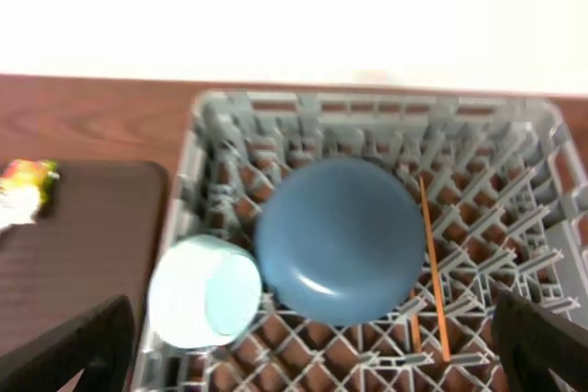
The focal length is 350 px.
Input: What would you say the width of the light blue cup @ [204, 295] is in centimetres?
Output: Best guess: 11 cm.
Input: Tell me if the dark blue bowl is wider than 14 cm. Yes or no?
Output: yes
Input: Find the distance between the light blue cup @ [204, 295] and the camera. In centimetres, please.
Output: It's about 33 cm away.
